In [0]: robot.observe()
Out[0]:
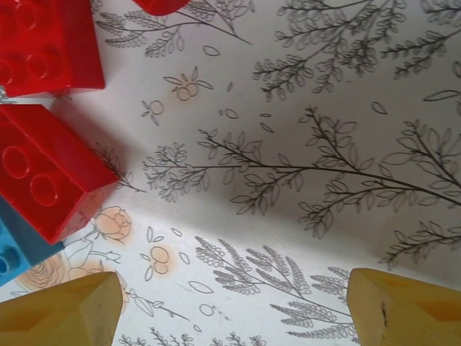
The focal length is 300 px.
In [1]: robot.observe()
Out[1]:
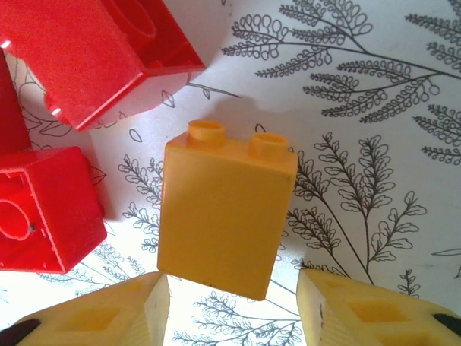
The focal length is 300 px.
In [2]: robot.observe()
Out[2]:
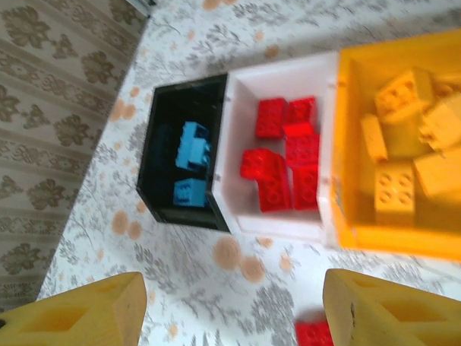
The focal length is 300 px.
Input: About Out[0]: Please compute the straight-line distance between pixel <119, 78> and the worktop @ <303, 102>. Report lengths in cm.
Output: 7 cm.
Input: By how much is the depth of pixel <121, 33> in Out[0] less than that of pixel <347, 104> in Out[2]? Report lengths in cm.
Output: 15 cm.
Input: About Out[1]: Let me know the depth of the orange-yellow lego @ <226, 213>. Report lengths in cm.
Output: 7 cm.
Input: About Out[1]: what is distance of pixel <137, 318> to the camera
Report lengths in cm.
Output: 7 cm.
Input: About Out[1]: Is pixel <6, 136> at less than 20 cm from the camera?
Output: Yep.
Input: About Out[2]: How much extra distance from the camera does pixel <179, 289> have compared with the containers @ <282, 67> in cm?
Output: 10 cm.
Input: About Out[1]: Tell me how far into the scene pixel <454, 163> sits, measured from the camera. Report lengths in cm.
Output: 7 cm.
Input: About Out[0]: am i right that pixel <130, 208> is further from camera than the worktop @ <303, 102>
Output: Yep.
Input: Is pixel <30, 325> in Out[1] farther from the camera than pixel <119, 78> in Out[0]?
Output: Nope.
